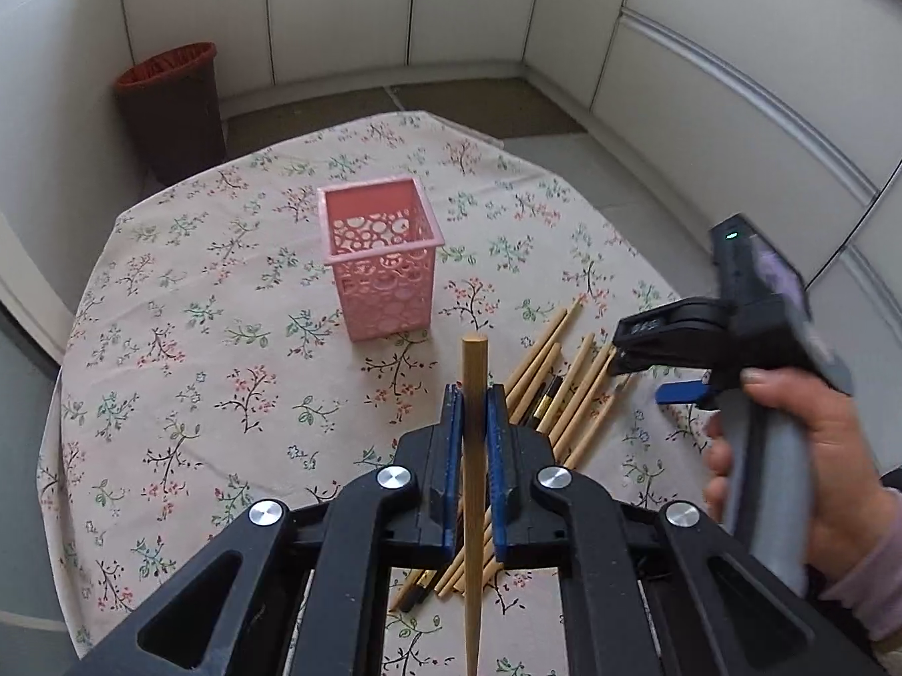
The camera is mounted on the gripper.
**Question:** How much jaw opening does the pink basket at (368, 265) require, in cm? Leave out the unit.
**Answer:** 6.9

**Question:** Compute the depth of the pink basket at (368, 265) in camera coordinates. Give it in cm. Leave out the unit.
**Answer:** 25.5

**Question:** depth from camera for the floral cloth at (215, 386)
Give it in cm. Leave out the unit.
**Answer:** 27.3

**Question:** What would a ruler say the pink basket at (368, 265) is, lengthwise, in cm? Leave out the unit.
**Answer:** 11.9

